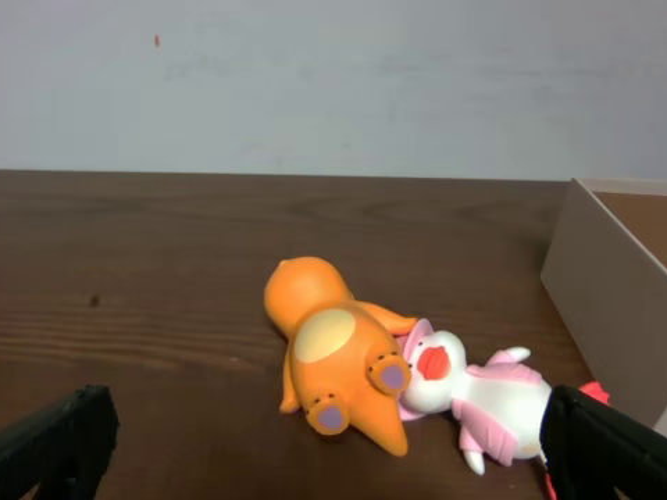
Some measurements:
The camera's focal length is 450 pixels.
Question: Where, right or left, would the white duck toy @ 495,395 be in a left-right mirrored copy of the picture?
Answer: left

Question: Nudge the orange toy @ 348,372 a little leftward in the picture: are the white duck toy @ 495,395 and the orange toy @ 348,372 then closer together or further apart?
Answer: further apart

